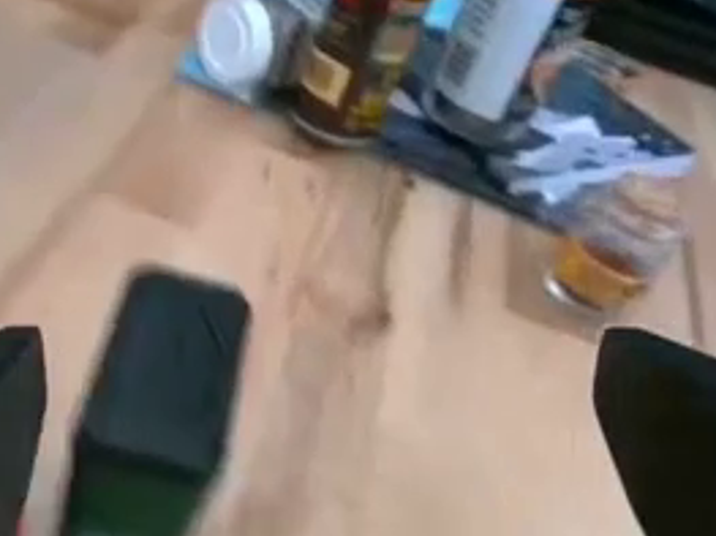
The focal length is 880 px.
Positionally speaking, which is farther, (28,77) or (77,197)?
(28,77)

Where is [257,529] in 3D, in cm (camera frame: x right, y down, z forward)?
(-3.0, 7.7, 26.2)

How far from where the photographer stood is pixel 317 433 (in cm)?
29.8

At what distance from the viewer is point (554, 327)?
0.392 meters

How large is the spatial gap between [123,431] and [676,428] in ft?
0.362

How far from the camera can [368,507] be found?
28.4cm

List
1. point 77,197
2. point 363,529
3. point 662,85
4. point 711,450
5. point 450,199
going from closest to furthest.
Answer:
point 711,450
point 363,529
point 77,197
point 450,199
point 662,85

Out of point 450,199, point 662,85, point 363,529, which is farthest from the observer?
point 662,85

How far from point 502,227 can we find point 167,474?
0.295 metres

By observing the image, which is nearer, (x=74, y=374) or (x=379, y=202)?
(x=74, y=374)

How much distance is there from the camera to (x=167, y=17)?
49.2cm

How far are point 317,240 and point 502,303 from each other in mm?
83

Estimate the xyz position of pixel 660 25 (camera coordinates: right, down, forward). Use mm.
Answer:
(222, -182, 688)

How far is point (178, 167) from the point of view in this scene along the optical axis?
384mm

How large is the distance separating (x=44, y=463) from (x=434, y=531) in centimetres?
12.2

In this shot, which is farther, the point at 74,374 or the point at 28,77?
the point at 28,77

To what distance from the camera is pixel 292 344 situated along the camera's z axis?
12.87 inches

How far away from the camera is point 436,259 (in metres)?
0.399

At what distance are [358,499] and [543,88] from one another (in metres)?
0.251

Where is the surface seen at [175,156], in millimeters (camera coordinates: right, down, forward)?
(-83, -50, 391)

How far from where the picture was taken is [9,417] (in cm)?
9.1

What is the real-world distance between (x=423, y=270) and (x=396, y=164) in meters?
0.079

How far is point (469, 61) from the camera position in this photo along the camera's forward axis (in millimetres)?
443
